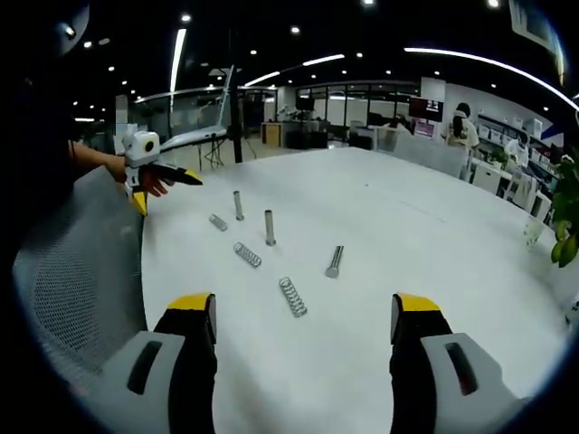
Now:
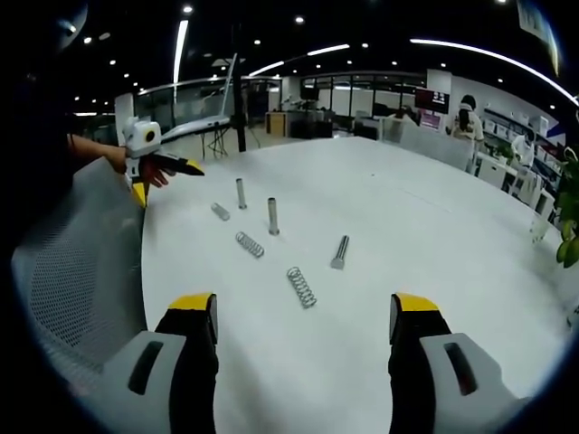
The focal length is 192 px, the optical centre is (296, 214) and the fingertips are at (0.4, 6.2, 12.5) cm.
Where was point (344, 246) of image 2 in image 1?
[338, 255]
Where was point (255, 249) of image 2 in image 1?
[253, 259]
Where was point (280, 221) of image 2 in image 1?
[276, 232]
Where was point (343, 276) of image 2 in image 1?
[337, 284]
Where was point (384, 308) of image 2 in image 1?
[383, 312]
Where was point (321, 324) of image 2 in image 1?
[314, 332]
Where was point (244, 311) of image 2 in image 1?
[242, 318]
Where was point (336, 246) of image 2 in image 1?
[330, 255]
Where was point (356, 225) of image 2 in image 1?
[350, 235]
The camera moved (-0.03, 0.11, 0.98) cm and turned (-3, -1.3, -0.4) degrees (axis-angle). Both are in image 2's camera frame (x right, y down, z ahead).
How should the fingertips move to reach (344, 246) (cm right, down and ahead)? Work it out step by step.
Same point in image 1: (338, 255)
Lens distortion: small
Corrected for the turn = (338, 255) rotated by (3, 1.3, 0.4) degrees = (342, 245)
Parallax in x = 342 - 344 = -2 px, too small to triangulate
Estimated depth ≈ 25.7 cm
Right of the camera ≈ 6.6 cm
Down from the camera ≈ 4.4 cm
Offset = (right, down, depth) - fingertips = (6.6, 4.4, 25.7) - (0.4, 6.2, 12.5) = (6.2, -1.8, 13.2) cm
If I closed now, would that point be between the fingertips? no
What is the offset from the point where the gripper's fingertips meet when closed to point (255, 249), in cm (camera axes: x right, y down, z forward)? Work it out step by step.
Same point in image 1: (253, 259)
Lens distortion: small
Corrected for the turn = (253, 259) rotated by (3, 1.3, 0.4) degrees = (258, 248)
Parallax in x = 258 - 255 = 3 px, too small to triangulate
Estimated depth ≈ 25.9 cm
Right of the camera ≈ -5.7 cm
Down from the camera ≈ 4.8 cm
Offset = (right, down, depth) - fingertips = (-5.7, 4.8, 25.9) - (0.4, 6.2, 12.5) = (-6.1, -1.4, 13.4) cm
If I closed now, would that point be between the fingertips? no
